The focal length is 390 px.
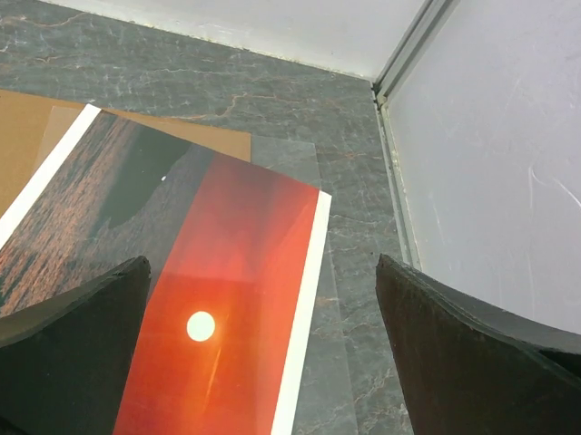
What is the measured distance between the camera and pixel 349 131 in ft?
1.776

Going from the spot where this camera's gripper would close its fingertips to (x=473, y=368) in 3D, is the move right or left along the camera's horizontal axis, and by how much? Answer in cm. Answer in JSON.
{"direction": "right", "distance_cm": 4.9}

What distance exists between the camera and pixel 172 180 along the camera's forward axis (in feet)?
1.338

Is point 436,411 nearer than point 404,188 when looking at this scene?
Yes

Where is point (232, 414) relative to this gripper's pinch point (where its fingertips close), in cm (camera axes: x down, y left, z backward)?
(14.1, 3.5, -16.1)

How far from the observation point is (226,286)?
365mm

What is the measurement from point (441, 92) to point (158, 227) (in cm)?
39.0

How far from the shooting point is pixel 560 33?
1.190 feet

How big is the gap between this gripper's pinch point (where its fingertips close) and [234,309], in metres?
0.220

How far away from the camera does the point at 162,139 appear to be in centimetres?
43.2

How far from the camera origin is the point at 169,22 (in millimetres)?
539

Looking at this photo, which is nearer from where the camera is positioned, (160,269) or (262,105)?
(160,269)

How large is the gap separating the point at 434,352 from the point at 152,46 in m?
0.535

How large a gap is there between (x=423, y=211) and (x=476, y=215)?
8.2 cm

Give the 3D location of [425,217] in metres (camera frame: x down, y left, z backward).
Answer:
(0.001, -0.167, -0.501)

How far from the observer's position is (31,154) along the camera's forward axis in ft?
1.220

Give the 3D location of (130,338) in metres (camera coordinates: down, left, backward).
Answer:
(0.040, 0.053, -0.125)

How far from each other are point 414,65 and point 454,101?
4.94 inches

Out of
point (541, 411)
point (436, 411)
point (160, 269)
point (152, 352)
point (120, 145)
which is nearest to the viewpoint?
point (541, 411)

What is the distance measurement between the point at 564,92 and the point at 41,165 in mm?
485

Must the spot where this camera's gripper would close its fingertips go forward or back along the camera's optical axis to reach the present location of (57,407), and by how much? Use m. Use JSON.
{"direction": "back", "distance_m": 0.068}

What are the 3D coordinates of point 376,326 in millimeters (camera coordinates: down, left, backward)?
(110, -85, -399)

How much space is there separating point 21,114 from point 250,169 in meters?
0.249

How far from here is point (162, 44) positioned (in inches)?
20.45

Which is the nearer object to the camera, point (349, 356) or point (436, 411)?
point (436, 411)

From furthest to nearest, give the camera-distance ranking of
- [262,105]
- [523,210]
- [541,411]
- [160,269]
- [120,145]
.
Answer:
[262,105] > [120,145] > [523,210] > [160,269] > [541,411]

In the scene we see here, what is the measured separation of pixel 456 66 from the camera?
0.494 meters
